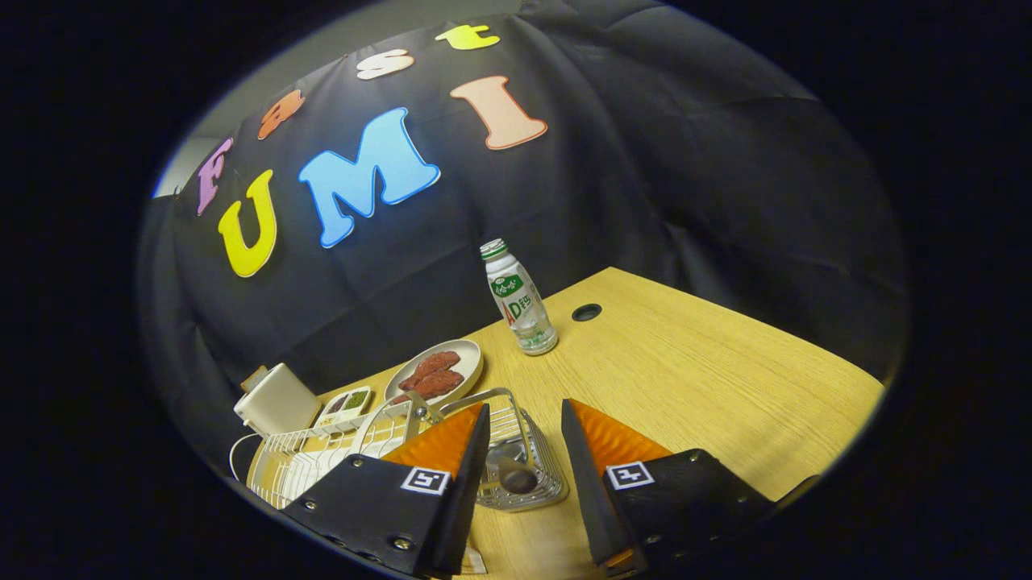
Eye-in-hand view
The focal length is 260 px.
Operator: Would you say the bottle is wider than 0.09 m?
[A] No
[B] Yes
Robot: [A]
